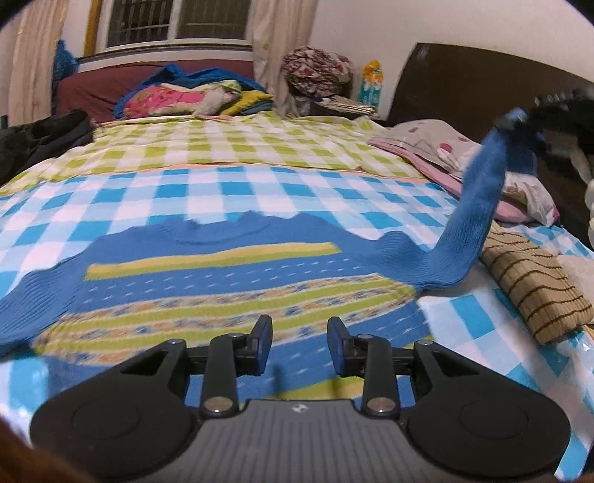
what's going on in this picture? a black gripper is in front of a blue sweater with yellow-green stripes spread out on a bed, while another gripper on the right lifts one of its sleeves.
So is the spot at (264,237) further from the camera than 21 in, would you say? No
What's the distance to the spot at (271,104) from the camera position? 64.3 in
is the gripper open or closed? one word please open
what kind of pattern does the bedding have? it has a checkered pattern.
